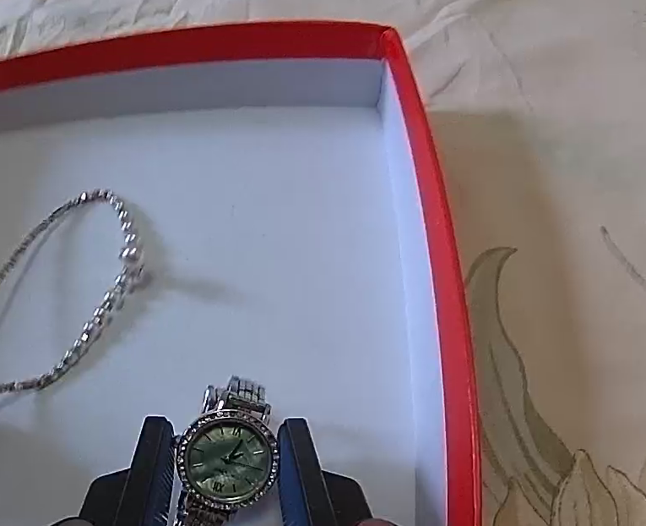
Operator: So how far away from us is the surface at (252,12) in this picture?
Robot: It's about 26 centimetres away.
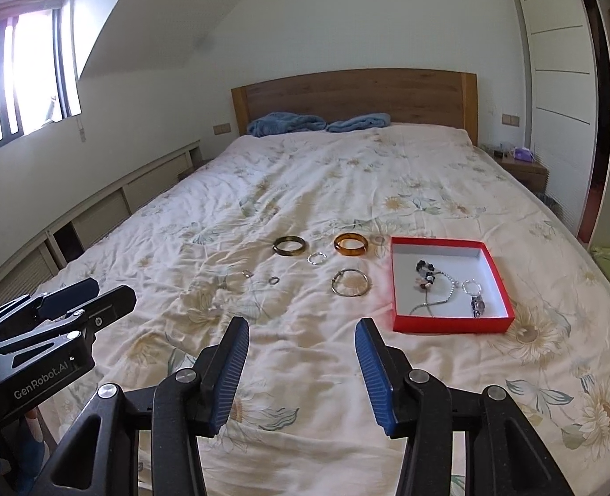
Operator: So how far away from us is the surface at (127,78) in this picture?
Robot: It's about 133 centimetres away.
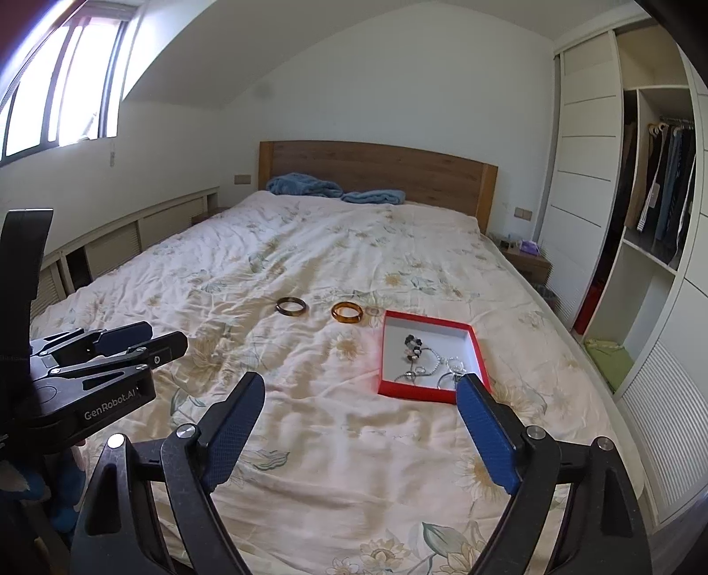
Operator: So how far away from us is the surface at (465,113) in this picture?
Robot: It's about 159 centimetres away.
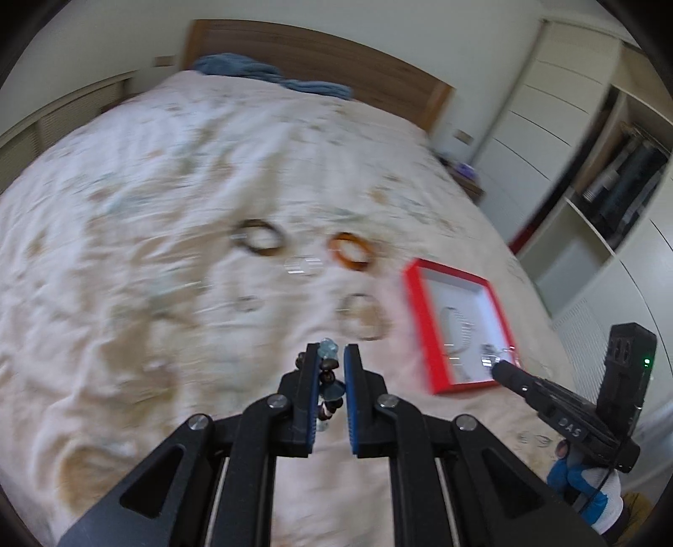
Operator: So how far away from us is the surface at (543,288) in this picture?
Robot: It's about 155 centimetres away.
